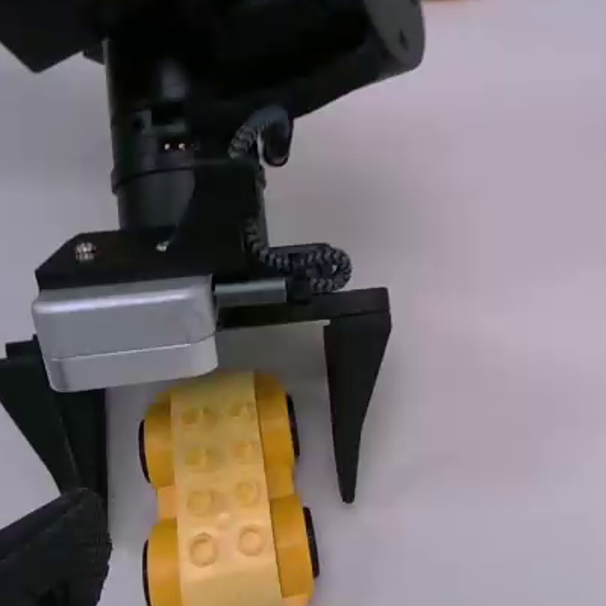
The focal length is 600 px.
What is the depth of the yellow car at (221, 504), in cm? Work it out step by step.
Actual span ~ 5.1 cm
Endpoints: (160, 512), (298, 496)
Span in the image = sqrt((298 - 160)**2 + (512 - 496)**2) = 139 px
Distance from the camera = focal length * actual span / span in the image = 600 * 5.1 / 139 = 22.0 cm
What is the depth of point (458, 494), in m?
0.256
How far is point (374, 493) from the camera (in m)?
0.253
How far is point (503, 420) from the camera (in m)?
0.276
